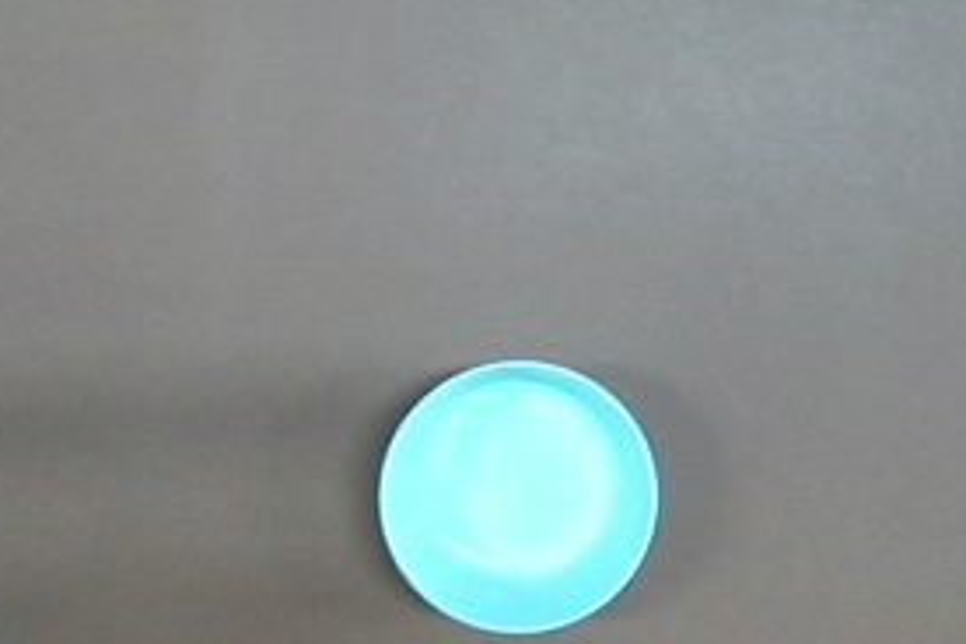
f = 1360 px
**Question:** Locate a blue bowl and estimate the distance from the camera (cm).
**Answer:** (x=519, y=502), 62.4 centimeters

